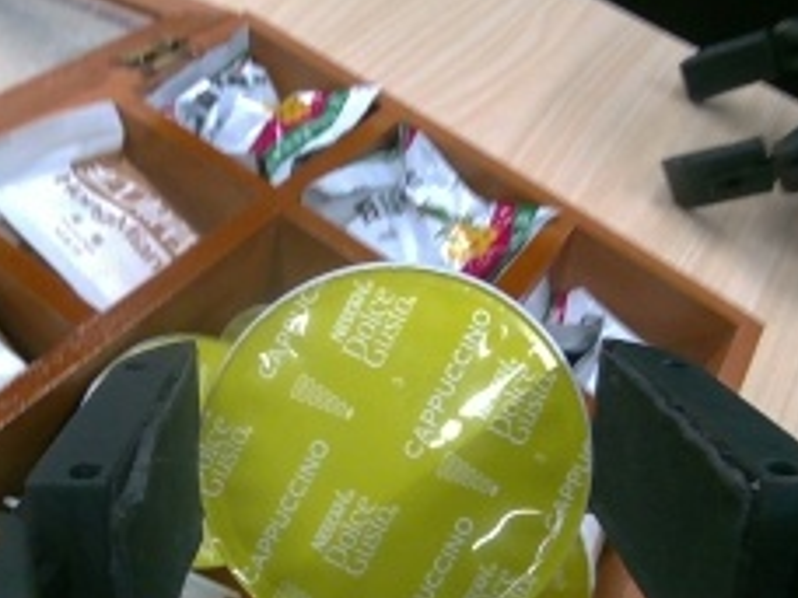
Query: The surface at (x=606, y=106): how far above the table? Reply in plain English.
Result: Relative to the table, the height of the surface at (x=606, y=106) is 0 millimeters.
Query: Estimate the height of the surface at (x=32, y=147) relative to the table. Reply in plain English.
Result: The surface at (x=32, y=147) is 49 millimeters above the table.
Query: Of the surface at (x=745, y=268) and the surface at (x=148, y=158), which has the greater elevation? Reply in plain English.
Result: The one that's higher is the surface at (x=148, y=158).
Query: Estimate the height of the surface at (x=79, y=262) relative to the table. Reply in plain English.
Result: The surface at (x=79, y=262) is 39 millimeters above the table.
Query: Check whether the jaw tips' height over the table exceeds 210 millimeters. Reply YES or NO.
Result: NO.
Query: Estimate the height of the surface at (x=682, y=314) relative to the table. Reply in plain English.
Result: The surface at (x=682, y=314) is 42 millimeters above the table.
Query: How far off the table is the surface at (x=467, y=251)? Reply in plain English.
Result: Measured up from the table, the surface at (x=467, y=251) is at 39 millimeters.
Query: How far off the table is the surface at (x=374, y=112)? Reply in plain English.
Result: The surface at (x=374, y=112) is 48 millimeters above the table.
